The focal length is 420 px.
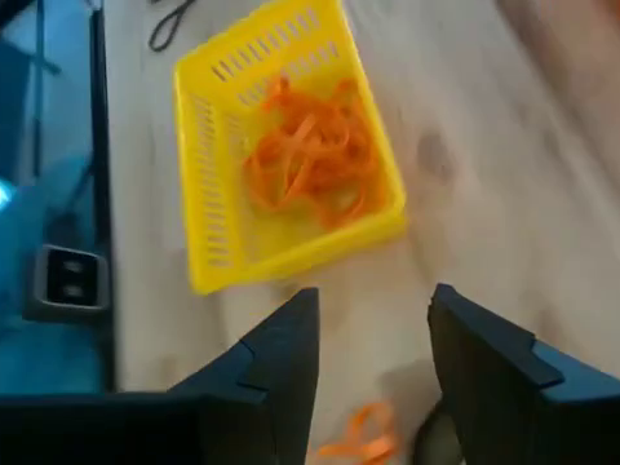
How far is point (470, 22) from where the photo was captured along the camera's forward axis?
238mm

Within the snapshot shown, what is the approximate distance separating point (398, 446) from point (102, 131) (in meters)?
0.36

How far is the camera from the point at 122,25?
1.396ft

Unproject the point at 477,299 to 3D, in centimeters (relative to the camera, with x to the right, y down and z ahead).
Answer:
(8.1, 3.2, 19.7)

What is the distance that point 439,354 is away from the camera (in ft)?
0.30

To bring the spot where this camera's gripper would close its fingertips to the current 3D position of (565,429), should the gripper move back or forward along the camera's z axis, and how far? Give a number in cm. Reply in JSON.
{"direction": "back", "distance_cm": 5.8}

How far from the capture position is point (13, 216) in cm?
55.8

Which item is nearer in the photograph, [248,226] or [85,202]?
[248,226]

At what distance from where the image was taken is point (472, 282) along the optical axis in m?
0.20

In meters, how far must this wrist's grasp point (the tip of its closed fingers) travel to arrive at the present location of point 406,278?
0.11

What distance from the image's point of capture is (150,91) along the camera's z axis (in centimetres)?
37.2

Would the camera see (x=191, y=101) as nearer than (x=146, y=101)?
Yes

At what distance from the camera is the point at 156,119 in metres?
0.36

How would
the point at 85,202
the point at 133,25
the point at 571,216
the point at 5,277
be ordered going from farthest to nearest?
1. the point at 5,277
2. the point at 133,25
3. the point at 85,202
4. the point at 571,216

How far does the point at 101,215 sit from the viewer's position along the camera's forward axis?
355mm

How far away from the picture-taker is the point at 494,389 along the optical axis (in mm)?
67

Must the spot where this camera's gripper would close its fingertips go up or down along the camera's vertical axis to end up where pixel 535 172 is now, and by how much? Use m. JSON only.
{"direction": "up", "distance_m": 0.048}

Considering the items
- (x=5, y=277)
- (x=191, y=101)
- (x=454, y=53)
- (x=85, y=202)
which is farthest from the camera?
(x=5, y=277)

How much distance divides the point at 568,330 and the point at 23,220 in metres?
0.61

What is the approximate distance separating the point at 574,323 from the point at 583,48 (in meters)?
0.14

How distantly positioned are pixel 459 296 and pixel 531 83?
170 mm

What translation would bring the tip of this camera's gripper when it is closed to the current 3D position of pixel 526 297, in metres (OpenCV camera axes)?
(0.082, 0.011, 0.079)

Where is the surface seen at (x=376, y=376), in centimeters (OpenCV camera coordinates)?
(3.4, 7.3, 21.2)

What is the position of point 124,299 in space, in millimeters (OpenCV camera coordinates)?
(-135, 49, 318)

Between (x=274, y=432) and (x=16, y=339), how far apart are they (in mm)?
531

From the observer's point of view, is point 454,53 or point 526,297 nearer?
point 526,297

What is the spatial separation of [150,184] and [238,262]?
0.14m
